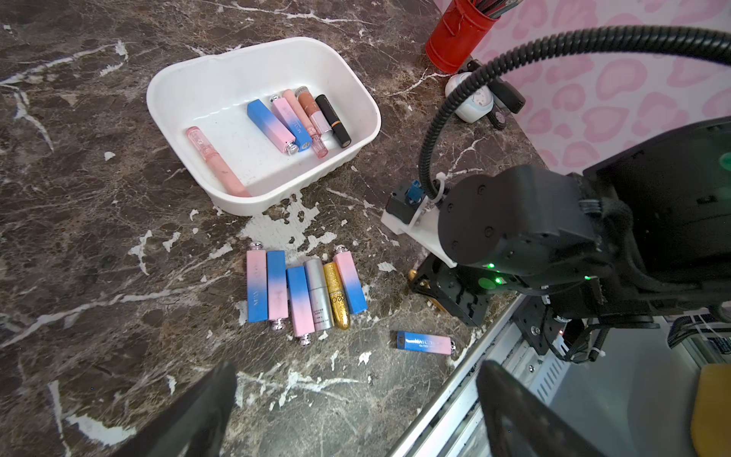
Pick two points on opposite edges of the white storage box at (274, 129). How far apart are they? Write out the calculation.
True size ≈ 17.2 cm
Edges: (228, 51), (308, 184)
Size in pixels = √((308 - 228)² + (184 - 51)²) = 155 px
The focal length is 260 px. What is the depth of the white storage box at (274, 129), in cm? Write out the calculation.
Depth = focal length × true size / size in pixels = 260 × 17.2 / 155 = 28.9 cm
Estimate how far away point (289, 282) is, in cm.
28.2
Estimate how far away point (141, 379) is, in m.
0.227
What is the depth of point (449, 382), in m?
0.337
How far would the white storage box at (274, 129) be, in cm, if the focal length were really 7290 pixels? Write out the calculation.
Depth = focal length × true size / size in pixels = 7290 × 17.2 / 155 = 809.0 cm
